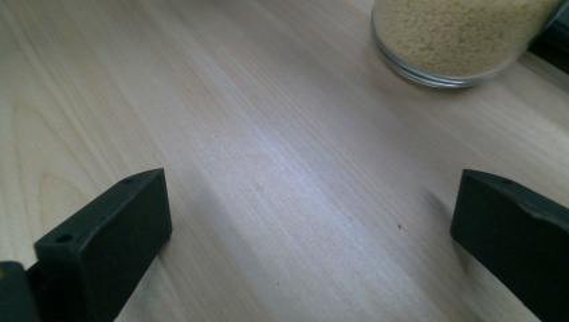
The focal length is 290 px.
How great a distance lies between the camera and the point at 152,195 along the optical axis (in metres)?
0.083

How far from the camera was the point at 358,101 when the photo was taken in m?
0.163

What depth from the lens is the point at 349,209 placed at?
135 mm

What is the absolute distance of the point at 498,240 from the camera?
0.079 metres

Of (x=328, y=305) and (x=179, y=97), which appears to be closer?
(x=328, y=305)

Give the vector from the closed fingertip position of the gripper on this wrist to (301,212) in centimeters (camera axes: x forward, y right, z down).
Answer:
(2.2, -0.1, 1.7)

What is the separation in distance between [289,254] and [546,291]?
0.083 metres

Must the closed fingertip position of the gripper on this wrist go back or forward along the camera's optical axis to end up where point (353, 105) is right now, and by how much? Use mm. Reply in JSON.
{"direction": "forward", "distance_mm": 49}

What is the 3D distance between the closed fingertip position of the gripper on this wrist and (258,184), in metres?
0.035

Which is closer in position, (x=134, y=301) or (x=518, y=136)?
(x=134, y=301)

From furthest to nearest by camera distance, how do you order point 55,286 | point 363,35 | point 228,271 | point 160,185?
point 363,35 > point 228,271 > point 160,185 > point 55,286

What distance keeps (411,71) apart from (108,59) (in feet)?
0.587

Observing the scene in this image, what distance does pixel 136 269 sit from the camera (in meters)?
0.076

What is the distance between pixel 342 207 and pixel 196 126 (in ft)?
0.281

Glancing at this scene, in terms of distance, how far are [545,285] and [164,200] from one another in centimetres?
10.3

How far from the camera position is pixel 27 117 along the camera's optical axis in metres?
0.156

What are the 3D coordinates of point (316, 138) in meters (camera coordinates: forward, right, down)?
(0.152, 0.017, -0.011)

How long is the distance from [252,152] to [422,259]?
0.300ft

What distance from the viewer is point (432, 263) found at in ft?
0.407

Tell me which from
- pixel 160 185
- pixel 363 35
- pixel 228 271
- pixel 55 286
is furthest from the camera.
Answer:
pixel 363 35

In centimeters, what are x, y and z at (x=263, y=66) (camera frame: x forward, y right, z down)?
(17.4, -1.2, -5.6)

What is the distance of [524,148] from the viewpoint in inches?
5.87

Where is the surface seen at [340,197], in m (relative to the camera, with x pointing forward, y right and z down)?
(0.137, 0.026, 0.017)

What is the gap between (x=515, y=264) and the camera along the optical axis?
75 millimetres

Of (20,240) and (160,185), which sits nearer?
(160,185)

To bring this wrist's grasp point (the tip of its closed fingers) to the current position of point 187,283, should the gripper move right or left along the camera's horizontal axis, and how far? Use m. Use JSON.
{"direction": "left", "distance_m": 0.049}

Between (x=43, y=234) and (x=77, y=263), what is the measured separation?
10.0 centimetres
